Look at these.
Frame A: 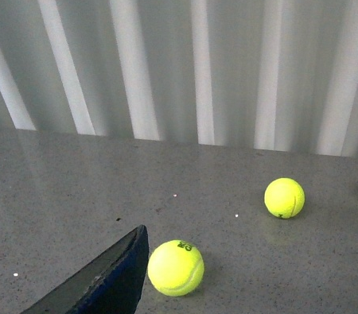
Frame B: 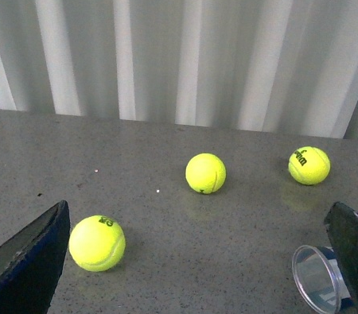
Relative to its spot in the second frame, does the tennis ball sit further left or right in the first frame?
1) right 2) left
1) right

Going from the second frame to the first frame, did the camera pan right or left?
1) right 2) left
2) left

